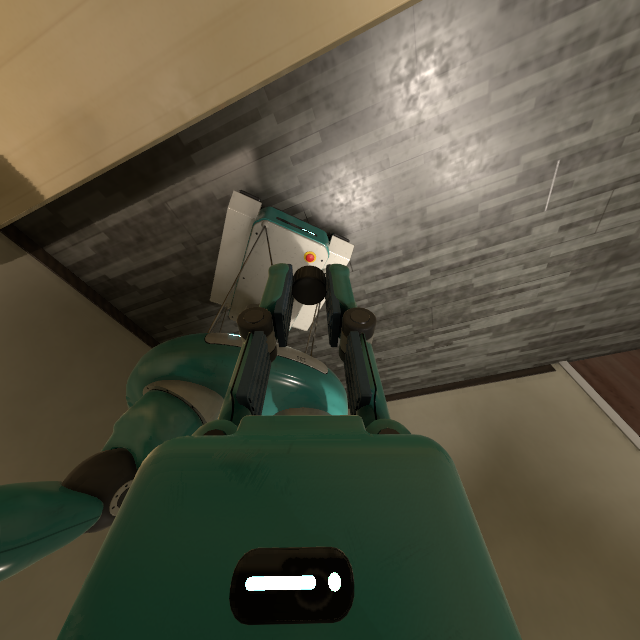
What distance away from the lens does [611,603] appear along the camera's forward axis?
3.389 feet

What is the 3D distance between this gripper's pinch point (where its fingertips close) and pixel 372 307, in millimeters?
1274

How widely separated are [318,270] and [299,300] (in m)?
0.021

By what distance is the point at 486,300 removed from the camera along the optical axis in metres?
1.345

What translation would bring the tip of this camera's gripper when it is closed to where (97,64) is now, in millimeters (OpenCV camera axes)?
(-186, -207, 70)

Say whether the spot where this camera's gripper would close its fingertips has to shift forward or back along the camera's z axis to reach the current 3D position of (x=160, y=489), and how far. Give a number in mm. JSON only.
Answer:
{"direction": "back", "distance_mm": 90}

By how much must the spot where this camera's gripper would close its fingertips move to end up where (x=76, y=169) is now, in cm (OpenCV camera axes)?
(-25.7, -14.9, 12.2)

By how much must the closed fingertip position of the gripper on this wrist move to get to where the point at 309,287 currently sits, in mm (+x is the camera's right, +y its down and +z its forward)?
(0, -5, 0)

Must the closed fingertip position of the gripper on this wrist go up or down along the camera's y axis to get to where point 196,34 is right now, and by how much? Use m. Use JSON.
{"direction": "up", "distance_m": 0.220}

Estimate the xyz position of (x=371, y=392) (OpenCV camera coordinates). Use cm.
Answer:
(1.7, 2.4, 7.8)

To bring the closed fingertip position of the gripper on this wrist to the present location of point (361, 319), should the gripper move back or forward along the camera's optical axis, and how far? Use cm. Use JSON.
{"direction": "back", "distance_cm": 3.4}

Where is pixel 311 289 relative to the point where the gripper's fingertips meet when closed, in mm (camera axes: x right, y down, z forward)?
(1, -4, 1)

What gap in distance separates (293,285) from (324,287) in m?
0.018

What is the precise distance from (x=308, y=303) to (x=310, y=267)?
2.1 centimetres

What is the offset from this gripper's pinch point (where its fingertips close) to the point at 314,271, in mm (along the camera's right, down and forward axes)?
(3, -14, 1)

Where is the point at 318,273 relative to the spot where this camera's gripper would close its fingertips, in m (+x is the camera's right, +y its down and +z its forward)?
(0.005, -0.013, 0.001)

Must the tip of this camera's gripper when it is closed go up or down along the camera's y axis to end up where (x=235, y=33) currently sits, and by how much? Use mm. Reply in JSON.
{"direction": "up", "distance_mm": 220}

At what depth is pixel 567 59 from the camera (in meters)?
0.719

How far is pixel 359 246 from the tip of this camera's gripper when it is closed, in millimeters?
1053

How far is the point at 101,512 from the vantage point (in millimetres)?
333
